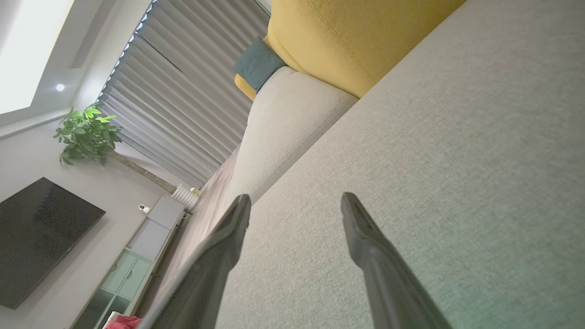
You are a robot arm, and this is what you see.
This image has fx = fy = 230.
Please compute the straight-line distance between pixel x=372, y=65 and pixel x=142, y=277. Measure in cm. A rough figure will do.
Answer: Around 259 cm, point to point.
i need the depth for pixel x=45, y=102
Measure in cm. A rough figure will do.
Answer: 282 cm or so.
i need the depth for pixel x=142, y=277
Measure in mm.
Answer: Roughly 2135 mm.
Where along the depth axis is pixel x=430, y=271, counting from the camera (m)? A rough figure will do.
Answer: About 0.15 m from the camera.
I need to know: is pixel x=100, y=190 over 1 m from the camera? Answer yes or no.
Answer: Yes.
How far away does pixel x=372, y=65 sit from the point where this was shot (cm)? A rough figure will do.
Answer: Estimated at 48 cm.
